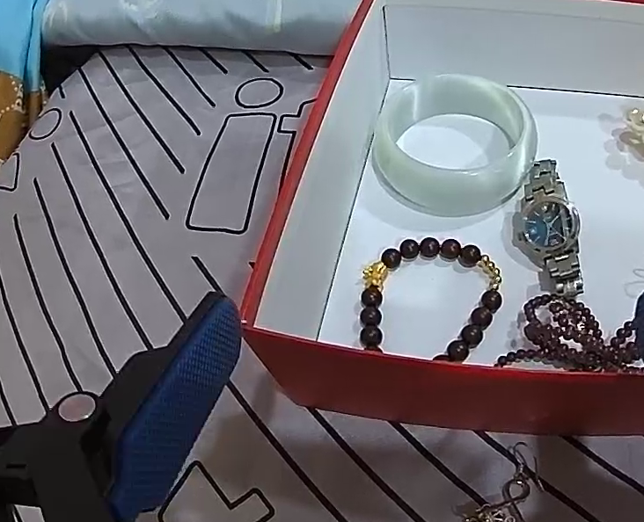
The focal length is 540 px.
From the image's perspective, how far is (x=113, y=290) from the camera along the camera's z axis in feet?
0.752

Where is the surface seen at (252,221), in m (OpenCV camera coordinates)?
(-0.031, -0.017, 0.239)

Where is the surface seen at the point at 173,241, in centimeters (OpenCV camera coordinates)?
(-6.7, -0.7, 23.9)

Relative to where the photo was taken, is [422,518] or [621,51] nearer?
[422,518]

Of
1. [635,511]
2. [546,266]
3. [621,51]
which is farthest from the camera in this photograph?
[621,51]

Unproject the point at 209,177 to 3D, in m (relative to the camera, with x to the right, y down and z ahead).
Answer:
(-0.055, -0.038, 0.256)

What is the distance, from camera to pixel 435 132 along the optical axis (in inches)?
9.83

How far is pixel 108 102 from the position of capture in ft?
0.995

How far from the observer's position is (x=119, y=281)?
0.232 metres

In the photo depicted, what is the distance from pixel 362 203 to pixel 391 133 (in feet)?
0.115

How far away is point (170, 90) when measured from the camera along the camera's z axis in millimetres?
296

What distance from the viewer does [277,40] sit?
0.280 m

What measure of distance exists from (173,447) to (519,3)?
229mm

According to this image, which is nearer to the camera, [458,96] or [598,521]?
[598,521]

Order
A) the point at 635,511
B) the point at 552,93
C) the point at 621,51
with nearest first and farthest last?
the point at 635,511 → the point at 621,51 → the point at 552,93

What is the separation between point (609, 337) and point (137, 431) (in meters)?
0.167

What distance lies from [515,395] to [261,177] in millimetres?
161

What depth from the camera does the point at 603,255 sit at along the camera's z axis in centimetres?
19.8

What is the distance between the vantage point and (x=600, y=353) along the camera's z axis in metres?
0.168

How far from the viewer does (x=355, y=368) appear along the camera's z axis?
0.457ft

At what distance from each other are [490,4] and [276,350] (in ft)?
0.608

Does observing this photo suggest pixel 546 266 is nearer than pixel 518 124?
Yes

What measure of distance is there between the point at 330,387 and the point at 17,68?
311mm
